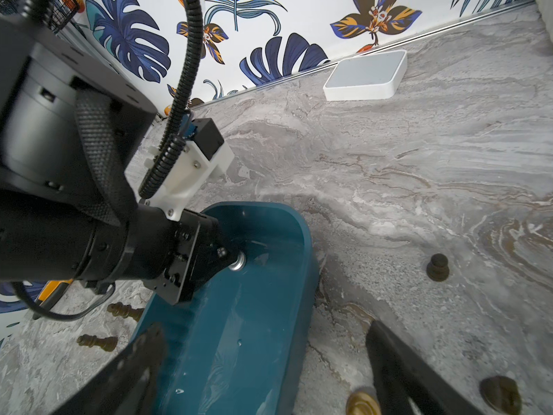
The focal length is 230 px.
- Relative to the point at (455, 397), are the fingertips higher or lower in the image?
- higher
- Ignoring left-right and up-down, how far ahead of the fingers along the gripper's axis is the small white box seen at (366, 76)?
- 0.321 m
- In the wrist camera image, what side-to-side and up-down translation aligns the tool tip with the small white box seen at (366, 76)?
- right by 0.143 m / up by 0.090 m
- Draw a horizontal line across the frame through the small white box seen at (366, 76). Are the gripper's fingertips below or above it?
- below
